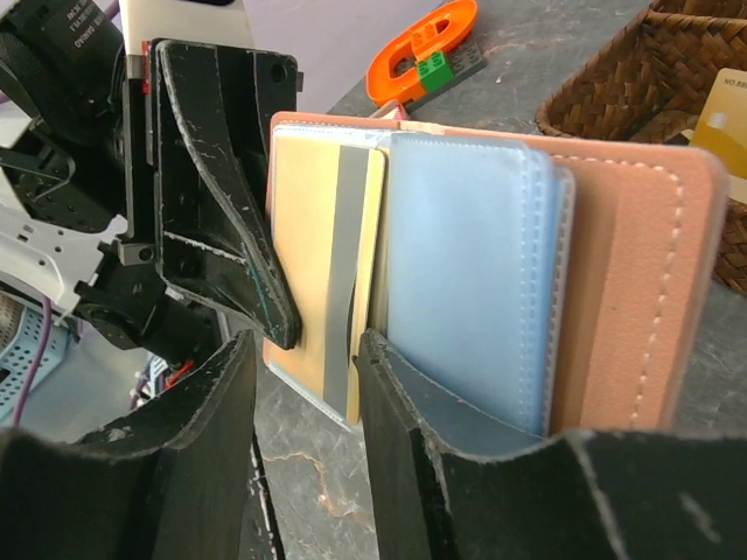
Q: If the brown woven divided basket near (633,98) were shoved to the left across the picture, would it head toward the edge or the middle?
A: the middle
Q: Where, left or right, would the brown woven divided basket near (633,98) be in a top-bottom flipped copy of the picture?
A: right
